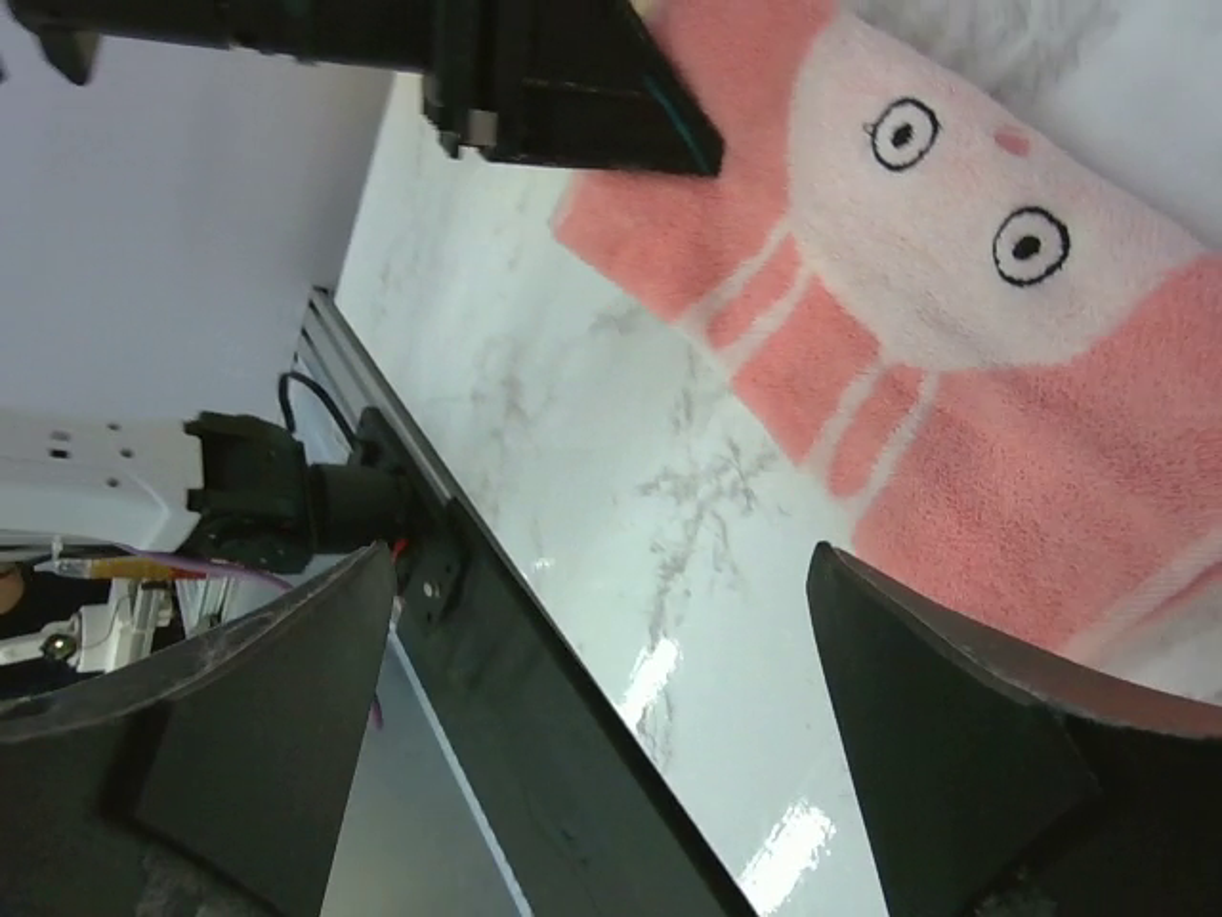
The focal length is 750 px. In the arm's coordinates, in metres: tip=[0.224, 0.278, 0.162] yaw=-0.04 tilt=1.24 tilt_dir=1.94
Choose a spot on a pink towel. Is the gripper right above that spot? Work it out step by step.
Pink towel: at (957, 323)
Spot straight below the gripper: (932, 576)
Offset right in the image ~ 0.025 m
Offset up in the image ~ 0.074 m
Image right, in the arm's axes = (cos(yaw), sin(yaw)) = (cos(-0.04), sin(-0.04)) = (0.999, -0.040)
Image up, in the arm's axes = (-sin(yaw), cos(yaw)) = (0.040, 0.999)
Move = offset right * image right + offset up * image up = 0.025 * (0.999, -0.040) + 0.074 * (0.040, 0.999) = (0.028, 0.073) m
New position = tip + move = (0.224, 0.278) + (0.028, 0.073) = (0.252, 0.351) m
Length of the move = sqrt(0.028**2 + 0.073**2) = 0.078 m
Lined up (within 0.02 m)? 0.078 >= 0.02, so no
